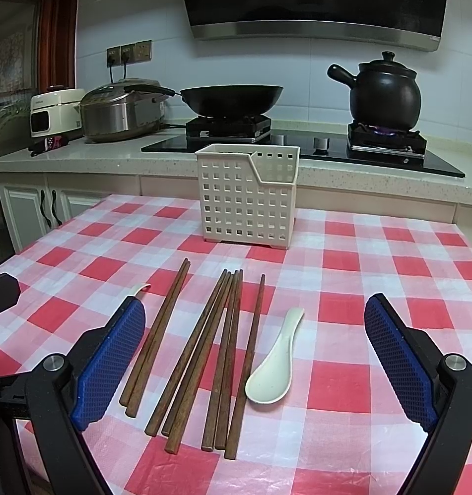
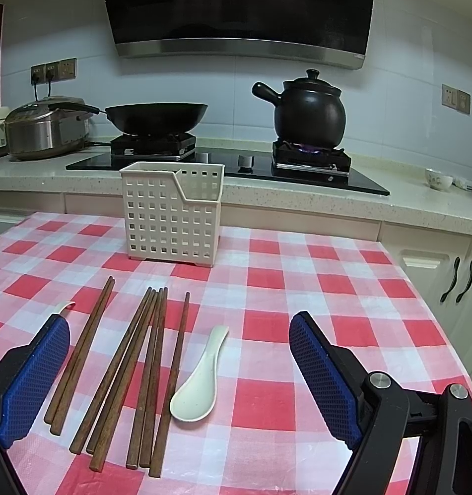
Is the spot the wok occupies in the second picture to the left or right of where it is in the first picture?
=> Left
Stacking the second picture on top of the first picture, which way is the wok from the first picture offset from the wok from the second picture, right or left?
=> Right
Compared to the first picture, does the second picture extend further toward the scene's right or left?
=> Right
